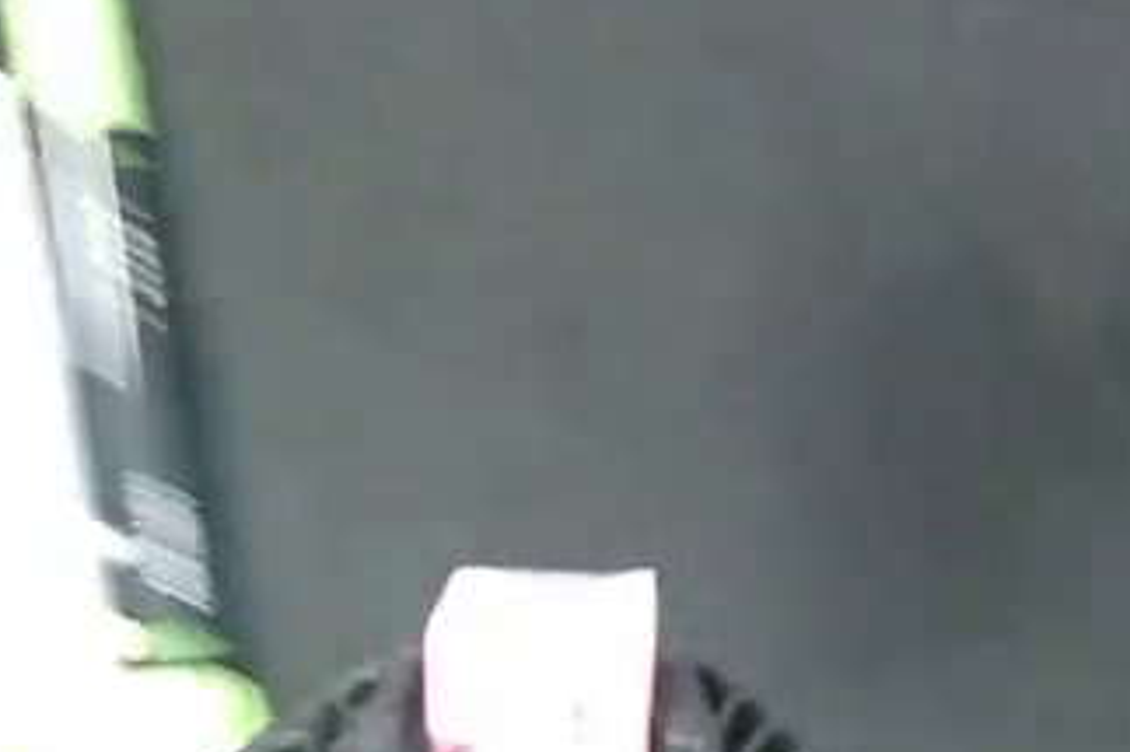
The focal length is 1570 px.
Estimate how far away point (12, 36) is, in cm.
21.7
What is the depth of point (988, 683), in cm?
22.4
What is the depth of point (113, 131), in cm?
21.7
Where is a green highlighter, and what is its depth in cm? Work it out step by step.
Pixel: (64, 5)
Opposite edges: (67, 339), (176, 318)
Apparent span = √((176 - 67)² + (339 - 318)²) = 111 px
Physical span ≈ 1.5 cm
Depth = focal length × physical span / apparent span = 1570 × 1.5 / 111 = 21.2 cm
